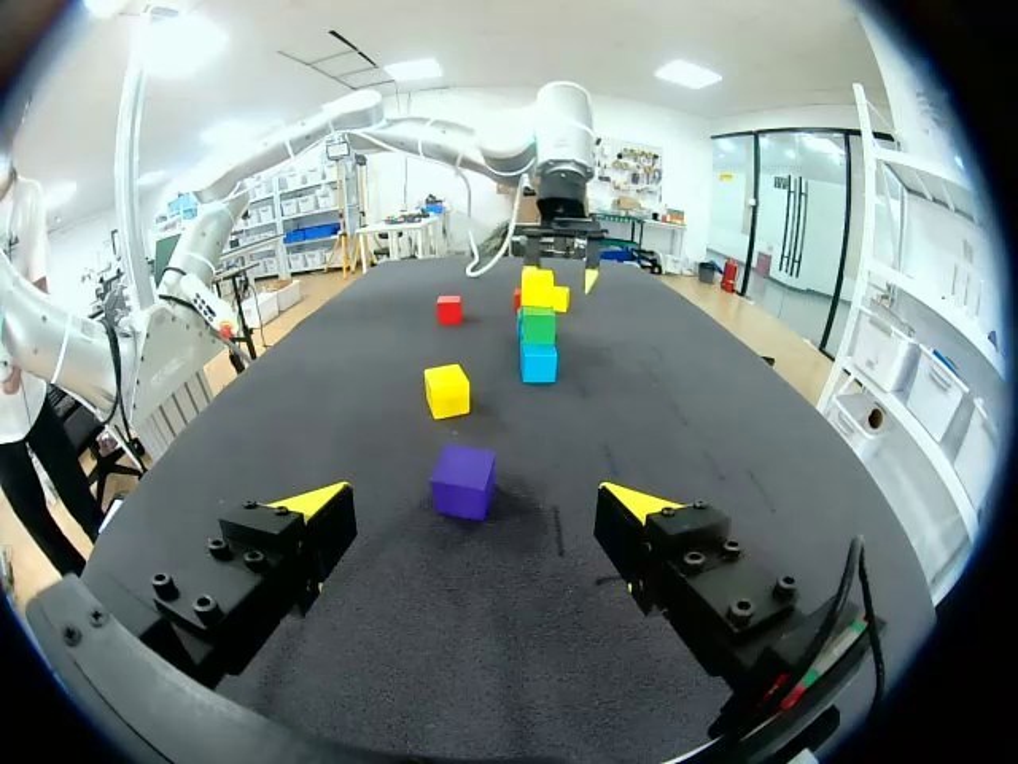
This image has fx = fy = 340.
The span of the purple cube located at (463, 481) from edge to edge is three centimetres.
